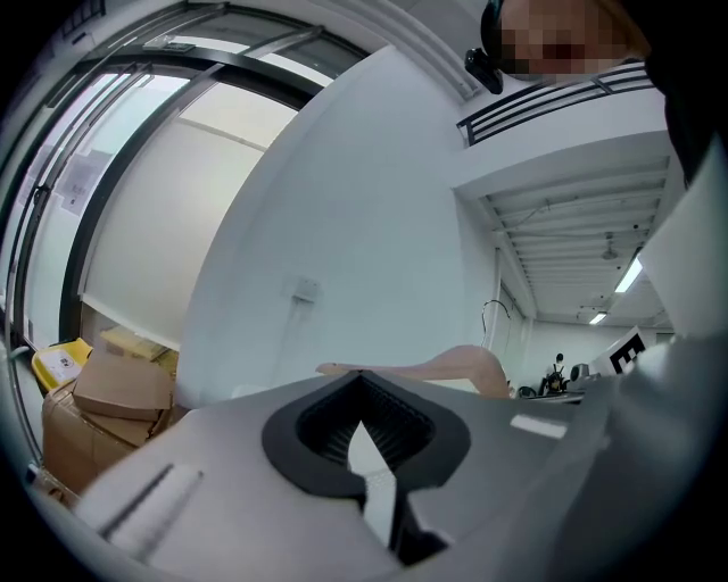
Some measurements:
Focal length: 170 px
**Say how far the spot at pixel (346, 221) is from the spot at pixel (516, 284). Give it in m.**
3.323 metres

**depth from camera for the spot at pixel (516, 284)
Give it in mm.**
2456 millimetres

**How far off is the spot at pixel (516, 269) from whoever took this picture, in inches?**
82.2 inches

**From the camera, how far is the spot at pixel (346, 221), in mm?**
733 millimetres

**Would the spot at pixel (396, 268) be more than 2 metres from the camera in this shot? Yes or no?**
no

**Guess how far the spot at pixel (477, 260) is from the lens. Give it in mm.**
1444 millimetres

